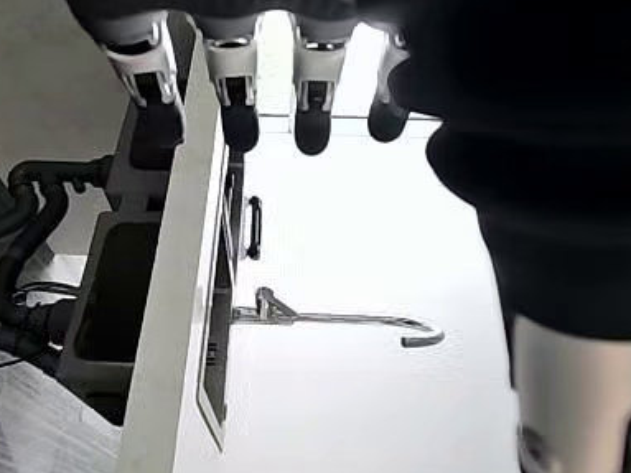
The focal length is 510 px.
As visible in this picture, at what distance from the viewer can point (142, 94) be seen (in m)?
0.14

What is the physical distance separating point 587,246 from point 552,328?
0.56 inches

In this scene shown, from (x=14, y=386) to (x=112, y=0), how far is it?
158.7 centimetres

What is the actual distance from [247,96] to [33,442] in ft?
5.53

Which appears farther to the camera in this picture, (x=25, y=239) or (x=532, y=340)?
(x=25, y=239)

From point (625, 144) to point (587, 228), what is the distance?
1.1 cm

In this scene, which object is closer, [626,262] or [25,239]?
[626,262]

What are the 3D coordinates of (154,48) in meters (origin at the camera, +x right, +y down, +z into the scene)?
(-0.037, -0.043, 0.116)

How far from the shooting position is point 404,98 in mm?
82

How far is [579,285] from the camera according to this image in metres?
0.07

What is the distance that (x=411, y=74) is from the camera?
7.5cm

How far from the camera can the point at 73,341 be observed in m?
0.64

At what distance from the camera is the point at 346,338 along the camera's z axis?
116.6 cm

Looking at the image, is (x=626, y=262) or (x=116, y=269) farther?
(x=116, y=269)

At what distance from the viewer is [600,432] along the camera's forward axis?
7.0cm

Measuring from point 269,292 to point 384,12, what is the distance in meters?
1.02

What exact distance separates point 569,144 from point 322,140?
0.340 ft

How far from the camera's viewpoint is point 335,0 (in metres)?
0.08

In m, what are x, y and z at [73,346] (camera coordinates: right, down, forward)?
(-0.299, 0.136, 0.637)

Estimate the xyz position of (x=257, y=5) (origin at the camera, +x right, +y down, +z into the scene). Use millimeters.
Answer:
(-10, -38, 84)

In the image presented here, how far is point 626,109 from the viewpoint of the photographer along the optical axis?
0.06 m
